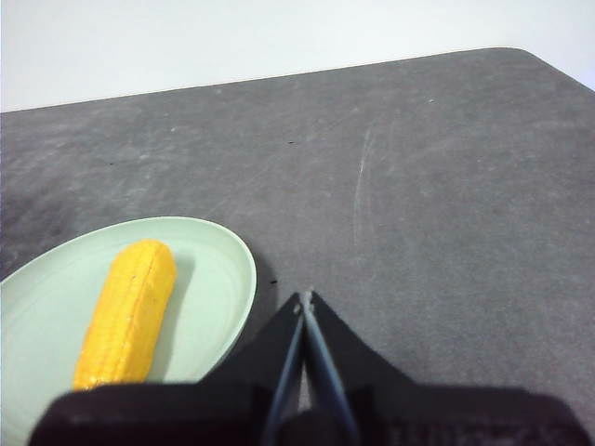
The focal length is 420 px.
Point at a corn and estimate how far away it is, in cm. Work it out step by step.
Position in the image: (121, 339)
Edges: (96, 308), (160, 328)
Apparent size = √((160 - 96)² + (328 - 308)²) = 67 px
Physical size ≈ 3.9 cm
Distance from the camera = focal length × physical size / apparent size = 420 × 3.9 / 67 = 24.4 cm
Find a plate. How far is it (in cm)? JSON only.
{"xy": [50, 296], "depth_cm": 31.7}
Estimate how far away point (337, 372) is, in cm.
8.3
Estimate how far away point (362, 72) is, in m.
0.70
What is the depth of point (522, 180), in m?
0.37
